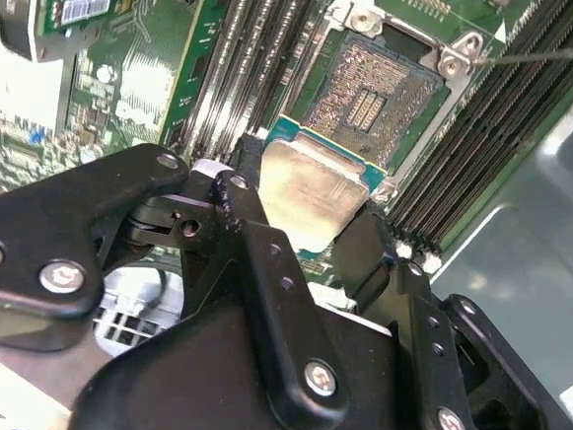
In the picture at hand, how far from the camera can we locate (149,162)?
98 mm

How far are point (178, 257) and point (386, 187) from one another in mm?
135

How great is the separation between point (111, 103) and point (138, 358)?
168 millimetres

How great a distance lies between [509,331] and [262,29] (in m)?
0.178

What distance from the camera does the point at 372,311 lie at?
0.114 metres

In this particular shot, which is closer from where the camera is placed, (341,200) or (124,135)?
(341,200)

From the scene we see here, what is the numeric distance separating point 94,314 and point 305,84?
5.92 inches

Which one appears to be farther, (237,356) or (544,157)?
(544,157)

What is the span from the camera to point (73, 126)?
0.651 ft

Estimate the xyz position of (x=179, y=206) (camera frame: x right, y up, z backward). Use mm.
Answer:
(-27, 2, -100)

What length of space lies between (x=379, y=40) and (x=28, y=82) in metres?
0.162

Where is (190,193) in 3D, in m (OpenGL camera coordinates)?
(-0.026, 0.006, -0.106)

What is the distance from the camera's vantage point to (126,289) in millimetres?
281

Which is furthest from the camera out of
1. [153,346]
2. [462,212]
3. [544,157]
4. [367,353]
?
[462,212]

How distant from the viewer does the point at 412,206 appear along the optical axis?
223 mm

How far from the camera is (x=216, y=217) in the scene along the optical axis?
0.104 meters

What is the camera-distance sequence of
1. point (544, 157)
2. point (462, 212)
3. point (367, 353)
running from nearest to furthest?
1. point (367, 353)
2. point (544, 157)
3. point (462, 212)

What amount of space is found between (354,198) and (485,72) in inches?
3.87

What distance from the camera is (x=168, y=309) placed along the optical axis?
0.952 feet

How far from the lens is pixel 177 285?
0.278 meters

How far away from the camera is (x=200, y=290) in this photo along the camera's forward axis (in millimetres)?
98

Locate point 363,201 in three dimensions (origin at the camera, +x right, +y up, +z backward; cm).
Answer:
(2.9, 0.5, -14.6)

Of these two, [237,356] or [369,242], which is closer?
[237,356]
